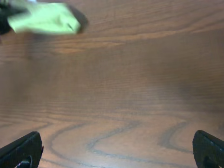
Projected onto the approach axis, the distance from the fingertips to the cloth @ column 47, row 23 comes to 33 cm.
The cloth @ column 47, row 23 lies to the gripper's left.
